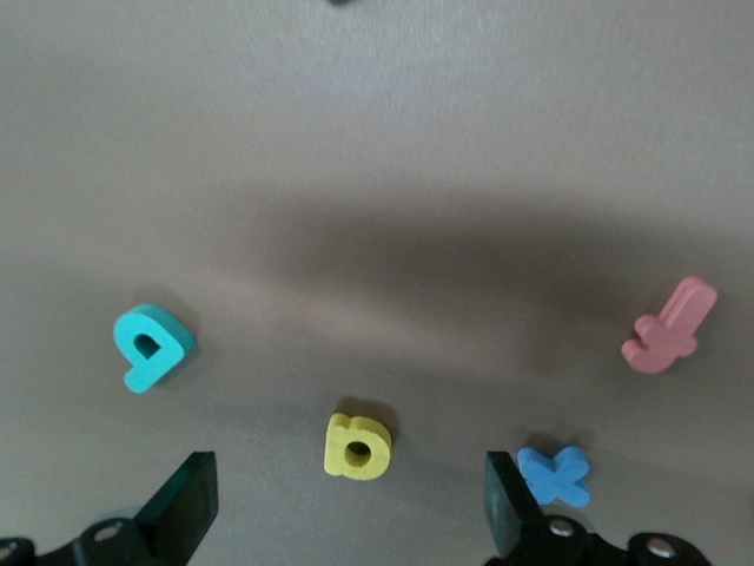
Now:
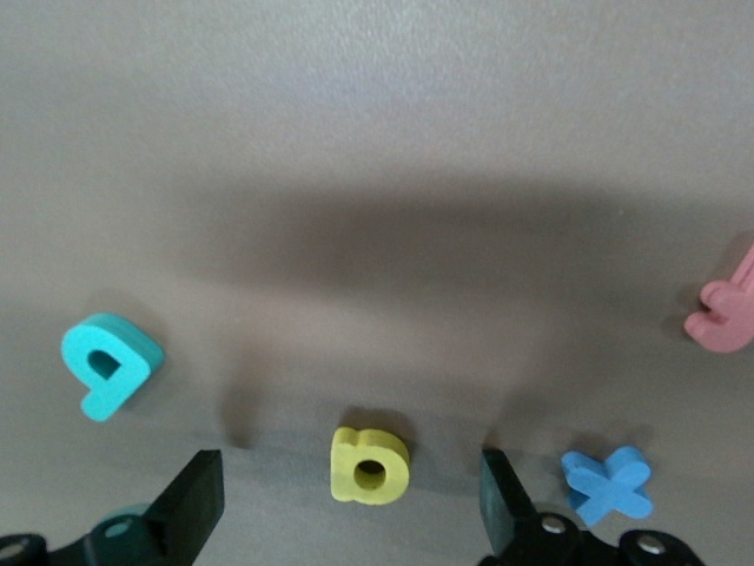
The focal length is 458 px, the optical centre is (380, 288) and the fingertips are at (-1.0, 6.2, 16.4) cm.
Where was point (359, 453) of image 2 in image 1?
[350, 435]
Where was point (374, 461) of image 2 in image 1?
[361, 443]
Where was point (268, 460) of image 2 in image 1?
[272, 437]
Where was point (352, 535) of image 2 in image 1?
[339, 506]
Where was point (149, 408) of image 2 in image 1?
[178, 385]
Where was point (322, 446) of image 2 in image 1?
[319, 427]
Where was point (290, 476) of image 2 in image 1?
[290, 452]
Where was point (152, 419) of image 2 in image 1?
[180, 394]
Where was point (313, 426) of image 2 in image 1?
[313, 410]
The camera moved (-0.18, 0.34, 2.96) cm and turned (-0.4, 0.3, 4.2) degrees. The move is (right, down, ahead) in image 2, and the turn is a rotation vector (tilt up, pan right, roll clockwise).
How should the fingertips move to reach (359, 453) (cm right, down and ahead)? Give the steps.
Match in image 1: (350, 435)
Lens distortion: small
Corrected for the turn = (350, 435) rotated by (0.4, -0.3, -4.2) degrees = (358, 433)
Disparity in y = 433 − 453 = -20 px
Pixels from centre = 433 − 288 = 145 px
Depth = (focal length × move down − pixels from centre × move ahead) ÷ disparity = (458 × 0.34 − 145 × 2.96) ÷ (-20) = (155.72 − 429.2) ÷ (-20) = -273.48 ÷ (-20) = 13.7 cm
Right of the camera = (x − centre x) × depth ÷ focal length = (359 − 380) × 13.7 ÷ 458 = -0.6 cm
Down from the camera = (y − centre y) × depth ÷ focal length = (453 − 288) × 13.7 ÷ 458 = 4.9 cm
From the fingertips = (right, down, depth) − fingertips = (-0.6, 4.9, 13.7) − (-1.0, 6.2, 16.4) = (0.4, -1.3, -2.7) cm
Between the fingers? maybe
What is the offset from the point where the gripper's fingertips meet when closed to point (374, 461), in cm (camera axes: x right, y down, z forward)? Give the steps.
Match in image 1: (361, 443)
Lens distortion: small
Corrected for the turn = (361, 443) rotated by (0.4, -0.3, -4.2) degrees = (370, 441)
Disparity in y = 441 − 461 = -20 px
Pixels from centre = 441 − 288 = 153 px
Depth = (focal length × move down − pixels from centre × move ahead) ÷ disparity = (458 × 0.34 − 153 × 2.96) ÷ (-20) = (155.72 − 452.88) ÷ (-20) = -297.16 ÷ (-20) = 14.9 cm
Right of the camera = (x − centre x) × depth ÷ focal length = (374 − 380) × 14.9 ÷ 458 = -0.2 cm
Down from the camera = (y − centre y) × depth ÷ focal length = (461 − 288) × 14.9 ÷ 458 = 5.6 cm
From the fingertips = (right, down, depth) − fingertips = (-0.2, 5.6, 14.9) − (-1.0, 6.2, 16.4) = (0.8, -0.6, -1.5) cm
Between the fingers? yes
